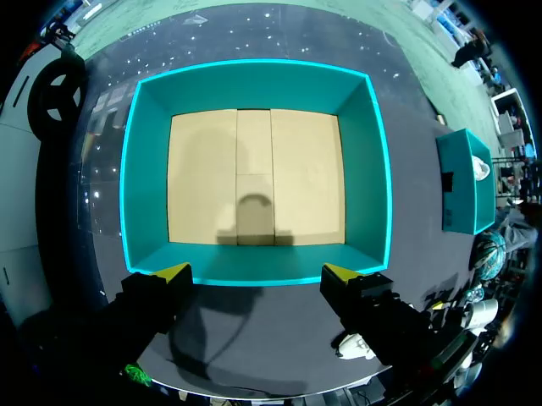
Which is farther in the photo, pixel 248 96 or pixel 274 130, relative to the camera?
pixel 274 130

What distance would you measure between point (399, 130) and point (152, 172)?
56.7cm

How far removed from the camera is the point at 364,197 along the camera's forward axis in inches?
10.32

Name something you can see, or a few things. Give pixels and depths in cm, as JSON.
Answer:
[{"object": "dark table", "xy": [407, 152], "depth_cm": 34.2}, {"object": "teal shoebox", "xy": [254, 85], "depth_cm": 24.9}]

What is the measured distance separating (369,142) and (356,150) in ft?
0.152

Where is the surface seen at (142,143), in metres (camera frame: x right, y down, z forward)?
(-0.197, -0.095, 0.229)

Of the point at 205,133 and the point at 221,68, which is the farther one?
the point at 205,133

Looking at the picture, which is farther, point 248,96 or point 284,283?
point 248,96

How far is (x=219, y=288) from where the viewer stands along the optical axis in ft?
1.087

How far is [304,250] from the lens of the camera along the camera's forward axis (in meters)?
0.296

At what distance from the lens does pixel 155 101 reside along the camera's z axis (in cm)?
24.2

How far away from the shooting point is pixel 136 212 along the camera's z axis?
0.727ft

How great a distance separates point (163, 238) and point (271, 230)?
0.690ft

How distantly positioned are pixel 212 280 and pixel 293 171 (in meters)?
0.235

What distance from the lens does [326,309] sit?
1.116 ft

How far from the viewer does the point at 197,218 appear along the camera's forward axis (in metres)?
0.325

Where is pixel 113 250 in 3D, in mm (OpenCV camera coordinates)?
(-380, 122, 320)

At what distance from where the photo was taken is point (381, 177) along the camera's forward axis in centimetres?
21.1
